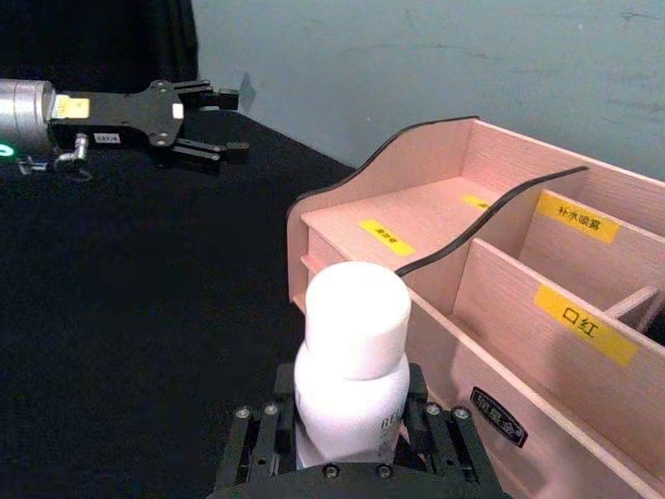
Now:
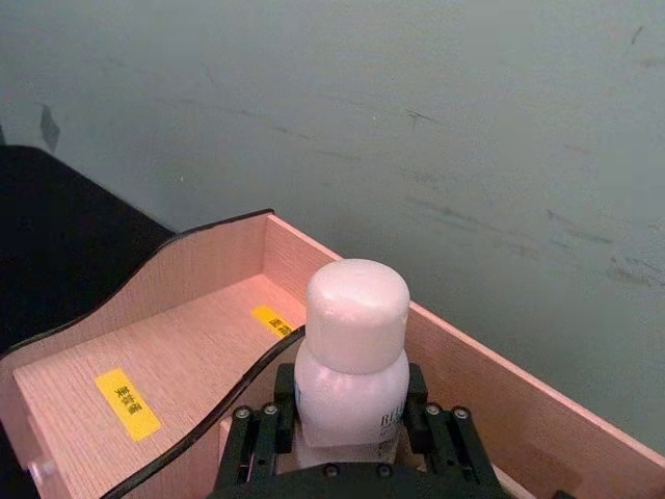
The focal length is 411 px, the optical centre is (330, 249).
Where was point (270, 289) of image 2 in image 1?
[471, 186]
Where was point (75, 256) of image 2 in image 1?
[283, 181]
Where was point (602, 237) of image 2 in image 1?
out of view
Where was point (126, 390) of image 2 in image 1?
[382, 230]
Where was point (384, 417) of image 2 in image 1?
moved
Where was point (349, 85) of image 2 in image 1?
[556, 0]
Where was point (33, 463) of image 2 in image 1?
[298, 296]
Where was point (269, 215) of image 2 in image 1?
[475, 120]
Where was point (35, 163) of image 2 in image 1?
[236, 121]
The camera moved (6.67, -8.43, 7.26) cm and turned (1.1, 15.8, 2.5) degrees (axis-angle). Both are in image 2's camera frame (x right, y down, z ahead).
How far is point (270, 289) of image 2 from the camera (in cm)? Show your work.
Match in image 1: (471, 186)
Lens distortion: small
With the camera's turn undone = (471, 186) rotated by (-1.1, -15.8, -2.5) degrees = (350, 194)
Shift in y = 194 - 289 = -95 px
Pixels from centre = 194 - 249 = -55 px
Depth = (focal length * move down - pixels from centre * move ahead) / shift = (411 * (-8.43) - (-55) * 7.26) / (-95) = (-3464.73 - (-399.3)) / (-95) = -3065.43 / (-95) = 32.3 cm
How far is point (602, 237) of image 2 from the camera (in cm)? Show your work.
Match in image 1: out of view, so can't triangulate
Estimated depth ≈ 24.8 cm
